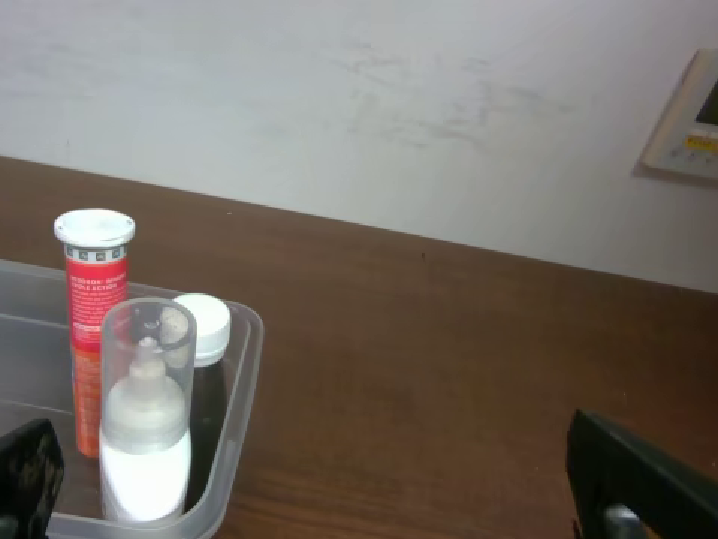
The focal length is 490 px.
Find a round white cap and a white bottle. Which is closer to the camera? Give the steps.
Round white cap: at (87, 229), depth ≈ 21.4 cm
White bottle: at (144, 431), depth ≈ 15.8 cm
Comparison: 15.8 < 21.4
Answer: white bottle
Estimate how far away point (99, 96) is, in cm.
58.6
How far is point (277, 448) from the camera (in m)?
0.30
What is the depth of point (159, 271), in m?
0.46
